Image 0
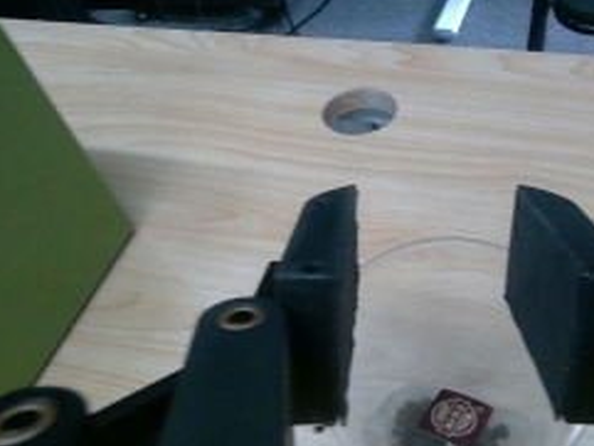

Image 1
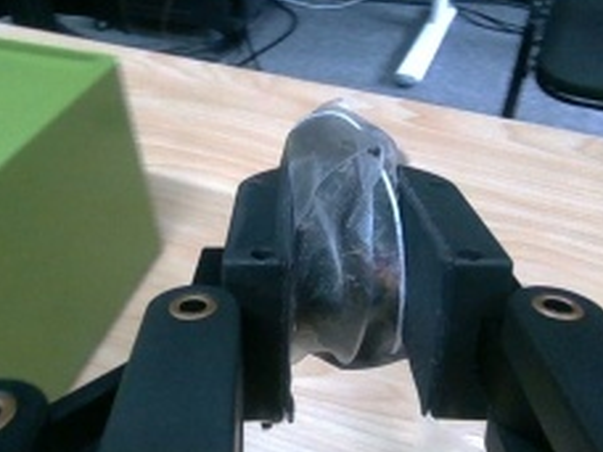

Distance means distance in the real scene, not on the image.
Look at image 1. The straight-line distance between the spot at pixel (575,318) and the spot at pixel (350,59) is 169.3 cm.
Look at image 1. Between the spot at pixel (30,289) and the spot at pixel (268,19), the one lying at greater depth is the spot at pixel (268,19).
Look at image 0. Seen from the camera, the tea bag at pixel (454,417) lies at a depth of 17.8 cm.
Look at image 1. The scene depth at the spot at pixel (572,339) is 6.7 cm.
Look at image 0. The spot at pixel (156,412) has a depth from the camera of 6.9 cm.
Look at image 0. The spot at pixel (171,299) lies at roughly 28.2 cm from the camera.
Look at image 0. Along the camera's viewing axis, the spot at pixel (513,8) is 147.6 cm out.
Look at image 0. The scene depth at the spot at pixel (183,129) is 37.8 cm.
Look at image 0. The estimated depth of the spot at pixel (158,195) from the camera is 33.7 cm.
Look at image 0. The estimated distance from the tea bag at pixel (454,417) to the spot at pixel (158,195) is 22.4 cm.
